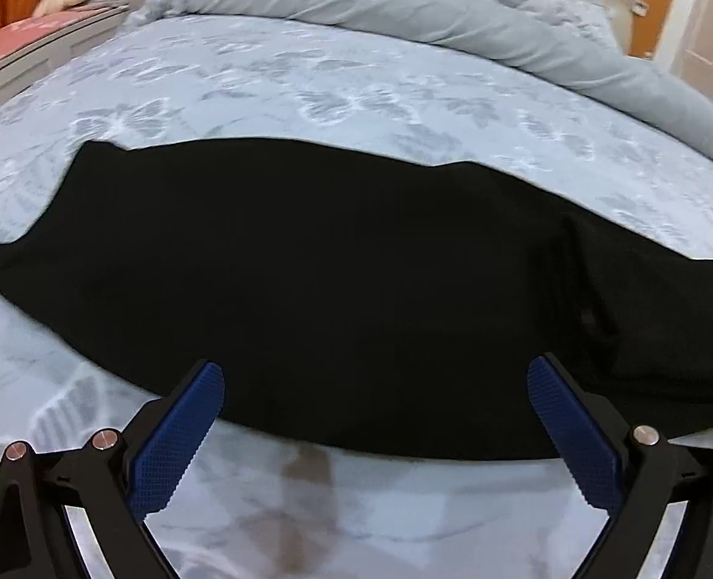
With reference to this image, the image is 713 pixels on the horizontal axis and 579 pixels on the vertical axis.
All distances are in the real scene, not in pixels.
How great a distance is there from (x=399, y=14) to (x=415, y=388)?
2.824 ft

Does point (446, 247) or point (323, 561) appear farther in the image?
point (446, 247)

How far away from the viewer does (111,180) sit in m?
0.226

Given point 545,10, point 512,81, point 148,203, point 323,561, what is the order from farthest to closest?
point 545,10 → point 512,81 → point 148,203 → point 323,561

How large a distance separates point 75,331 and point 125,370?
4.2cm

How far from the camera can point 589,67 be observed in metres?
0.658

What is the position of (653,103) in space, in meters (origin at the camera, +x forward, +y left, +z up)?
(0.643, -0.766, 0.457)

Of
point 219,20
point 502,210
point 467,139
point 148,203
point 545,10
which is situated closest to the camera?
point 148,203

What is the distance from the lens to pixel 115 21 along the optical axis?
1.164 metres

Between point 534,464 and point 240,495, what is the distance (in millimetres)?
142

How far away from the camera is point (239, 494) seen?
5.54 inches

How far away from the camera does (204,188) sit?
0.778 ft

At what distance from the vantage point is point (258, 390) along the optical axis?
16.7 centimetres

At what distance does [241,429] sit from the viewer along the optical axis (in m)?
0.160

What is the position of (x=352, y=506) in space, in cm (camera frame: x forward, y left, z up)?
(14.5, 0.3, -9.6)

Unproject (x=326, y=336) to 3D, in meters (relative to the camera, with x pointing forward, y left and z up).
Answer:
(0.188, 0.015, -0.024)

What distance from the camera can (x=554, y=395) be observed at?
0.093 meters

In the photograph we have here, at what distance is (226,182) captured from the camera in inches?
9.59

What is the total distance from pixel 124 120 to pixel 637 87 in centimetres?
106.9

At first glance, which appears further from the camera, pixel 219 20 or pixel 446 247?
pixel 219 20

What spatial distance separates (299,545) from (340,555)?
0.057 ft

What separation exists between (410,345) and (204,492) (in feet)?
0.411

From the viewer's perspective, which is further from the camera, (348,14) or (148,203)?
(348,14)
